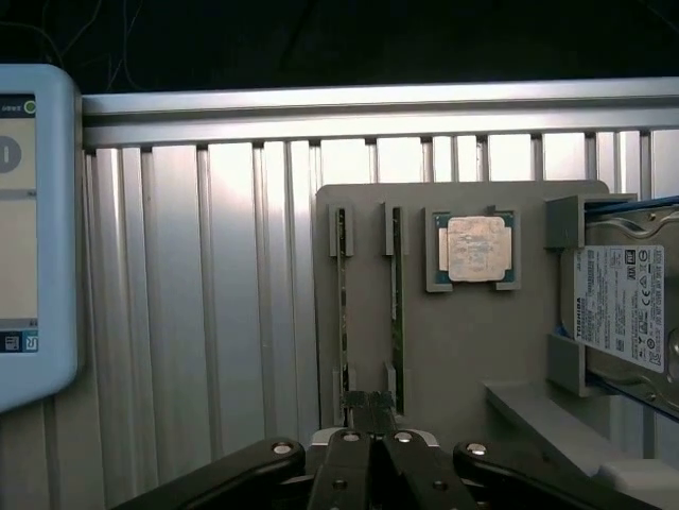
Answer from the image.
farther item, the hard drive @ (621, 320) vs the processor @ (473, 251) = The processor.
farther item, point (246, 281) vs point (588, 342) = Point (246, 281).
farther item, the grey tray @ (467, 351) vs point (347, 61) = Point (347, 61).
